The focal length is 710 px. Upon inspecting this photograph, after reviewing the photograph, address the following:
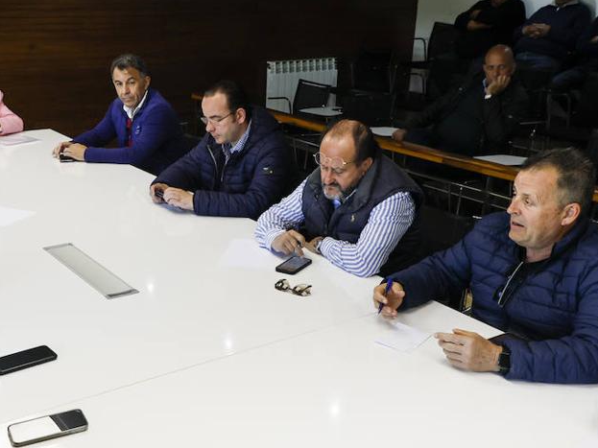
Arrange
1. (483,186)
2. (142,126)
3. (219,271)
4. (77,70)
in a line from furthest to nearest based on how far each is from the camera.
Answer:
(77,70), (483,186), (142,126), (219,271)

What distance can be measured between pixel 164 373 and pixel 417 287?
2.86 feet

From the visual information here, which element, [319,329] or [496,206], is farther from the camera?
[496,206]

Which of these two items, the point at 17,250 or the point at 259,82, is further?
the point at 259,82

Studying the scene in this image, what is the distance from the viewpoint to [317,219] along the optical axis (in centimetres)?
294

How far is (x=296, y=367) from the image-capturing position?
6.19 ft

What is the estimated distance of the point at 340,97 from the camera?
777 cm

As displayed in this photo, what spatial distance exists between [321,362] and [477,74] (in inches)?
166

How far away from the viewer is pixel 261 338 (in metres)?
2.04

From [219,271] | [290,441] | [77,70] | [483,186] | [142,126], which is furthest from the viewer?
[77,70]

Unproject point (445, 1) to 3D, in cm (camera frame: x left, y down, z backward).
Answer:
(-174, -268, -907)

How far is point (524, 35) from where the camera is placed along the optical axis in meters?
7.82

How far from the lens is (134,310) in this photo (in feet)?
7.10

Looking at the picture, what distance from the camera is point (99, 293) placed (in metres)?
2.27

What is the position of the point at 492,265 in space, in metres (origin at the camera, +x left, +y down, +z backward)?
(-0.61, 0.14, -2.39)

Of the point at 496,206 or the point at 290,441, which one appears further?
the point at 496,206

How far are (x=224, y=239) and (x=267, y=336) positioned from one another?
2.95 ft

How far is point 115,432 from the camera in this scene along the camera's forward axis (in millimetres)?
1543

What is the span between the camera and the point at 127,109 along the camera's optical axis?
431 centimetres

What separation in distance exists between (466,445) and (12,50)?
19.0 feet

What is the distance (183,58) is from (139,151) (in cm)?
350

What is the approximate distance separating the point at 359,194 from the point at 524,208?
0.73 metres

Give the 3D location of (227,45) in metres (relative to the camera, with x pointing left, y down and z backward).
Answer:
(0.77, -1.90, -7.67)
